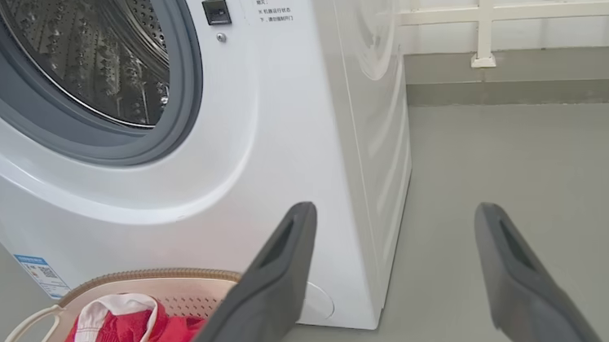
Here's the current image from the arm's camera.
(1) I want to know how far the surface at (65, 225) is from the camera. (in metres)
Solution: 0.586 m
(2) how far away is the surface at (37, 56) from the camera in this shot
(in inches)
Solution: 21.2 in
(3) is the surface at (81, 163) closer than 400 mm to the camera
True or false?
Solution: false
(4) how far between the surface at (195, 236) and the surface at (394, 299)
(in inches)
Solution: 11.4 in
